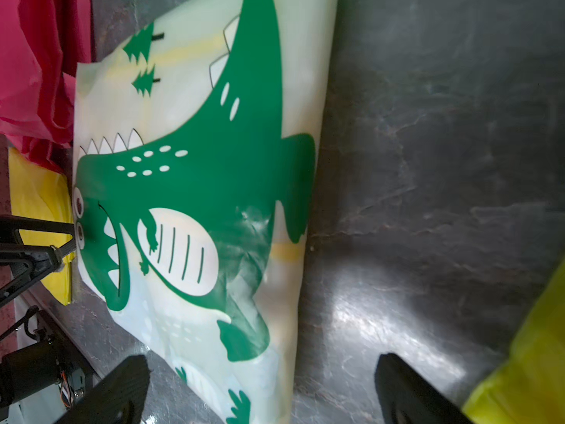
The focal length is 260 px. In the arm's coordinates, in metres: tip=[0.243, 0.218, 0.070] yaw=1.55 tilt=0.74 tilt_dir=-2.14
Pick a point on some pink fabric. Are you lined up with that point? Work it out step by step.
Pink fabric: at (35, 31)
Where the gripper would land if lowered vertically: (300, 337)
Gap right in the image ≈ -0.273 m
Gap up in the image ≈ 0.203 m
Image right, in the arm's axes = (cos(yaw), sin(yaw)) = (cos(1.55), sin(1.55)) = (0.021, 1.000)
Image up, in the arm's axes = (-sin(yaw), cos(yaw)) = (-1.000, 0.021)
Move = gap right × image right + gap up × image up = -0.273 × (0.021, 1.000) + 0.203 × (-1.000, 0.021) = (-0.209, -0.269) m
Target = tip + move = (0.243, 0.218) + (-0.209, -0.269) = (0.034, -0.051) m
Length of the move = √((-0.209)² + (-0.269)²) = 0.341 m
Lined up (within 0.02 m)? 0.341 ≥ 0.02, so no
